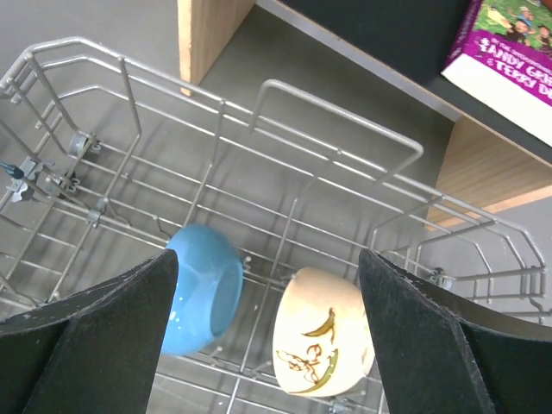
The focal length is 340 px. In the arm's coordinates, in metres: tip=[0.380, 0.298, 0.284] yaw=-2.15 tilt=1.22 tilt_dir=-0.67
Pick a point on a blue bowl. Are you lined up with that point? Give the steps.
Blue bowl: at (203, 289)
Spot straight below the gripper: (228, 289)
Gap right in the image ≈ -0.022 m
Gap up in the image ≈ -0.003 m
Image right, in the arm's axes = (cos(yaw), sin(yaw)) = (cos(-2.15), sin(-2.15)) = (-0.547, -0.837)
Image up, in the arm's axes = (-sin(yaw), cos(yaw)) = (0.837, -0.547)
Move = gap right × image right + gap up × image up = -0.022 × (-0.547, -0.837) + (-0.003) × (0.837, -0.547) = (0.010, 0.020) m
Goal = tip + move = (0.380, 0.298) + (0.010, 0.020) = (0.390, 0.318) m
Length of the move = √(0.010² + 0.020²) = 0.022 m
Lined up (within 0.02 m)? 0.022 ≥ 0.02, so no
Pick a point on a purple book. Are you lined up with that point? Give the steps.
Purple book: at (509, 52)
Spot straight below the gripper: (228, 289)
Gap right in the image ≈ 0.194 m
Gap up in the image ≈ 0.170 m
Image right, in the arm's axes = (cos(yaw), sin(yaw)) = (cos(-2.15), sin(-2.15)) = (-0.547, -0.837)
Image up, in the arm's axes = (-sin(yaw), cos(yaw)) = (0.837, -0.547)
Move = gap right × image right + gap up × image up = 0.194 × (-0.547, -0.837) + 0.170 × (0.837, -0.547) = (0.036, -0.255) m
Goal = tip + move = (0.380, 0.298) + (0.036, -0.255) = (0.416, 0.043) m
Length of the move = √(0.036² + (-0.255)²) = 0.258 m
Lined up (within 0.02 m)? 0.258 ≥ 0.02, so no
